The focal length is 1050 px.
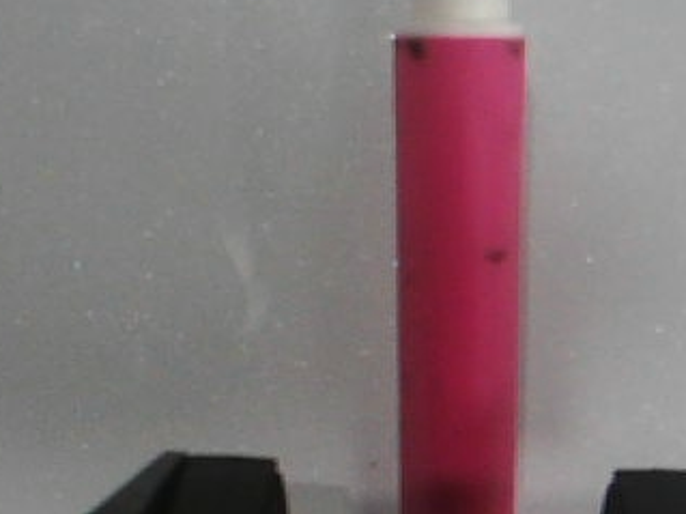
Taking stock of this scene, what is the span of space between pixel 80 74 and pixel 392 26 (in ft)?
0.13

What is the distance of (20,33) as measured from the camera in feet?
0.45

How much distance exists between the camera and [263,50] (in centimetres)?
13.5

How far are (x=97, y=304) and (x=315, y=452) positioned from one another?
0.04 meters

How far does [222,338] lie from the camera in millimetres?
143

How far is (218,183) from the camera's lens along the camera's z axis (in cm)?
13.9

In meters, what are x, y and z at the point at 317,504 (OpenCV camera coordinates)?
(-0.004, 0.034, 0.146)

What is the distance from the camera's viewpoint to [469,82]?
0.392 feet

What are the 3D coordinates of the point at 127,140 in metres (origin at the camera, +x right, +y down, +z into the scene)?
(-0.027, -0.015, 0.139)

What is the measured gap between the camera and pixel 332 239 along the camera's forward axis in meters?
0.14

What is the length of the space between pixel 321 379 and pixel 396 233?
0.081 feet

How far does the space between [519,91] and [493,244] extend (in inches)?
0.71

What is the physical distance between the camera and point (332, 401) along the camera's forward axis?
0.14 meters

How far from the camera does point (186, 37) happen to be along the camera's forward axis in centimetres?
13.6

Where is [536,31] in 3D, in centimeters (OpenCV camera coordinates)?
(2.4, -2.8, 13.2)

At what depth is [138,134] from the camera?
0.14 m

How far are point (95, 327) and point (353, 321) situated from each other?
1.35 inches

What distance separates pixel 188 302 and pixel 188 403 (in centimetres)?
1.4
